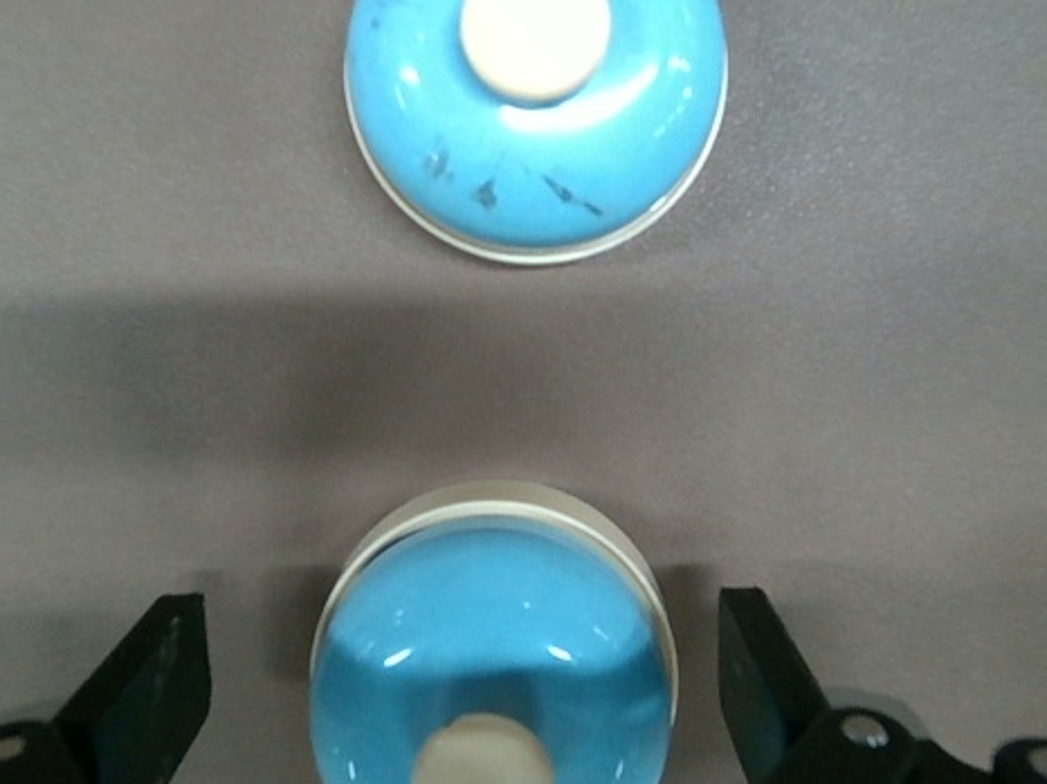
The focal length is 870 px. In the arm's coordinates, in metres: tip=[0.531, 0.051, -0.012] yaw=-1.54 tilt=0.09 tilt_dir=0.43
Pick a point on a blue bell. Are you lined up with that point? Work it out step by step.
Blue bell: pixel (490, 672)
Spot straight below the gripper: (462, 607)
Offset right in the image ≈ 0.008 m
Offset up in the image ≈ 0.009 m (measured in the arm's xy plane; from this camera angle, the point appears below the landing spot)
Image right, in the arm's axes = (cos(yaw), sin(yaw)) = (cos(-1.54), sin(-1.54)) = (0.031, -1.000)
Image up, in the arm's axes = (-sin(yaw), cos(yaw)) = (1.000, 0.031)
Move = offset right × image right + offset up × image up = 0.008 × (0.031, -1.000) + 0.009 × (1.000, 0.031) = (0.009, -0.008) m
Target = tip + move = (0.531, 0.051) + (0.009, -0.008) = (0.540, 0.043) m
Distance to move = √(0.009² + (-0.008)²) = 0.012 m
Lined up (within 0.02 m)? 0.012 < 0.02, so yes
